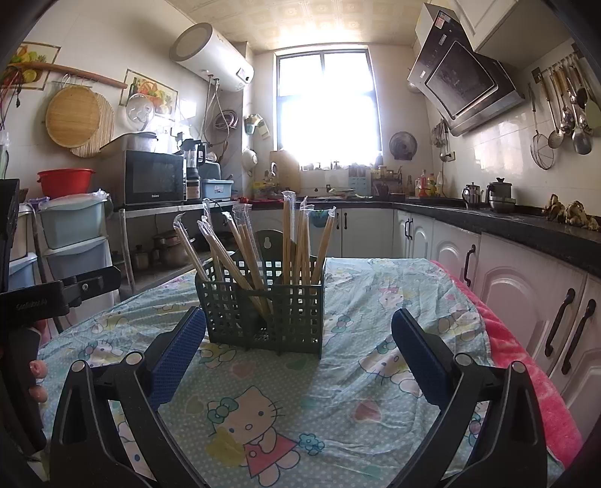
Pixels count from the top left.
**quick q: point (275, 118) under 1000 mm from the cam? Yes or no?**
No.

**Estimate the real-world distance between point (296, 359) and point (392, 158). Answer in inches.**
I'd say 88.8 in.

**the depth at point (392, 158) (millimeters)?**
Approximately 2054 mm.

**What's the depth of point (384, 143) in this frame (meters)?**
Point (384, 143) sits about 2.055 m away.

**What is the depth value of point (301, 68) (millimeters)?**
Point (301, 68) sits about 2175 mm away.

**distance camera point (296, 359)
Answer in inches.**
11.2 in, roughly.

